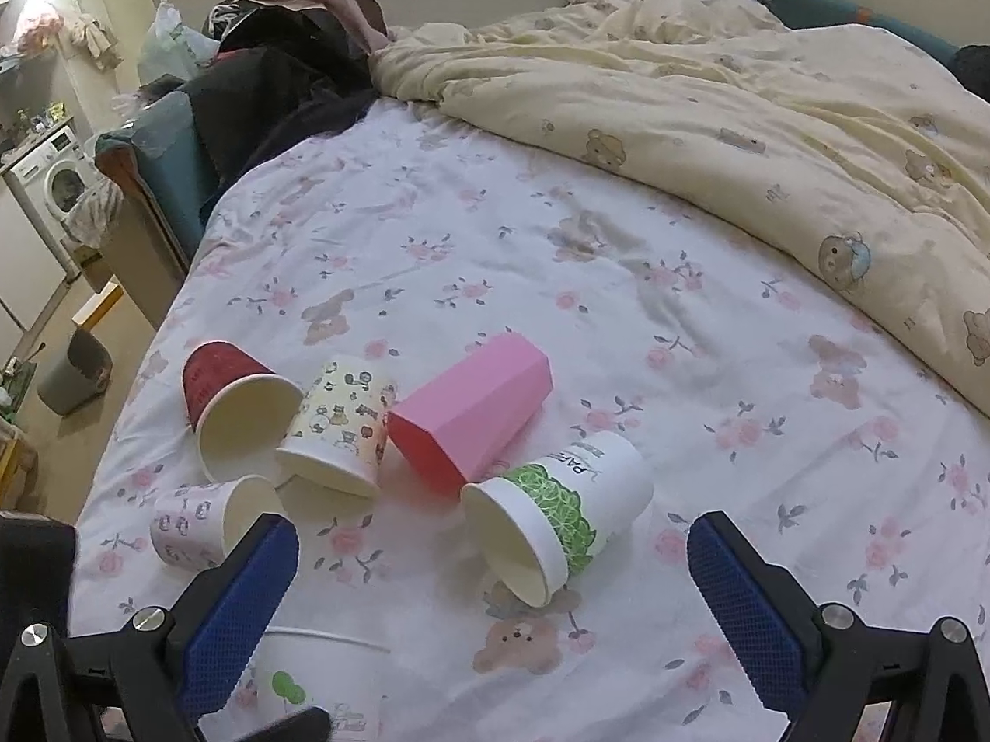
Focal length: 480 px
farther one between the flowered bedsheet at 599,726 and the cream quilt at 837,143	The cream quilt
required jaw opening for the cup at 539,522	56 mm
